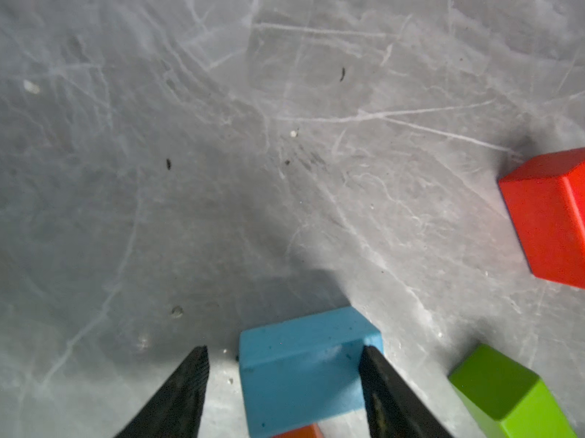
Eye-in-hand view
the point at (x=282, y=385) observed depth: 3.5 inches
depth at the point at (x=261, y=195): 4.5 inches
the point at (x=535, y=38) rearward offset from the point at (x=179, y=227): 1.0 inches
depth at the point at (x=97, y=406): 4.3 inches
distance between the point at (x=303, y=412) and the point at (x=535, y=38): 8.3 inches
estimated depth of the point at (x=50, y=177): 4.0 inches
